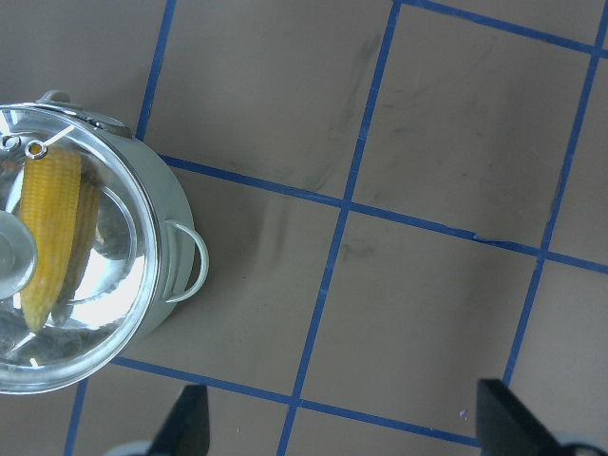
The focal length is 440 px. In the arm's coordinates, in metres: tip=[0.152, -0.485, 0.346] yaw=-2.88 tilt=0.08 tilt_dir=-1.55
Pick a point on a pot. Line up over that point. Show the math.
Pot: pixel (100, 241)
Spot straight below the gripper: (312, 273)
Gap right in the image ≈ -0.216 m
Gap up in the image ≈ 0.044 m
Image right, in the arm's axes = (cos(yaw), sin(yaw)) = (cos(-2.88), sin(-2.88)) = (-0.966, -0.259)
Image up, in the arm's axes = (-sin(yaw), cos(yaw)) = (0.259, -0.966)
Move = gap right × image right + gap up × image up = -0.216 × (-0.966, -0.259) + 0.044 × (0.259, -0.966) = (0.220, 0.013) m
New position = tip + move = (0.152, -0.485) + (0.220, 0.013) = (0.372, -0.472) m
Length of the move = √(0.220² + 0.013²) = 0.220 m
Lined up to begin with (within 0.02 m)? 0.220 ≥ 0.02, so no
